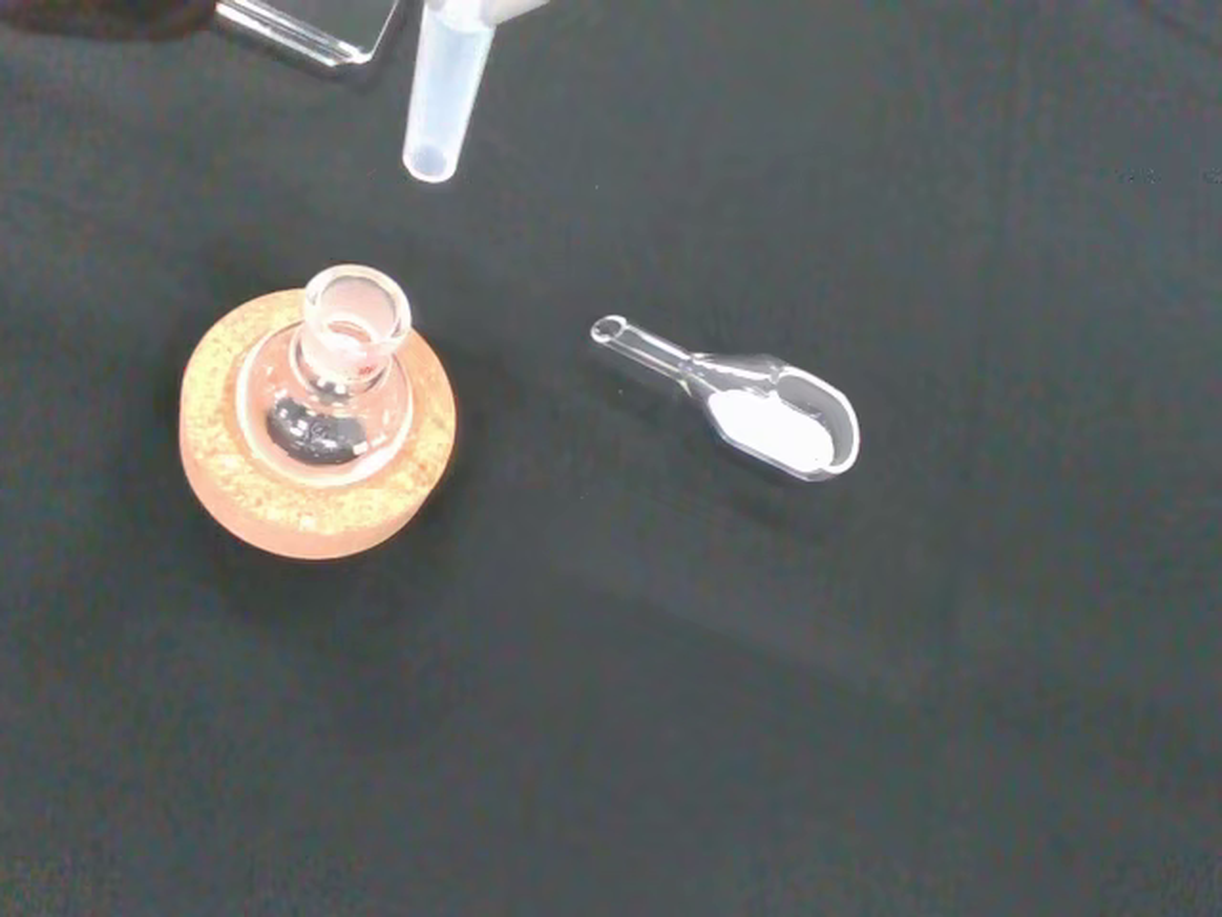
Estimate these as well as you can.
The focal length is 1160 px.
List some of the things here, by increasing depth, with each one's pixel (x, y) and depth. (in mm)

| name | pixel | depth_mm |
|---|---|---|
| round-bottom glass flask | [323, 400] | 324 |
| glass weighing scoop | [766, 407] | 424 |
| white powder | [766, 425] | 426 |

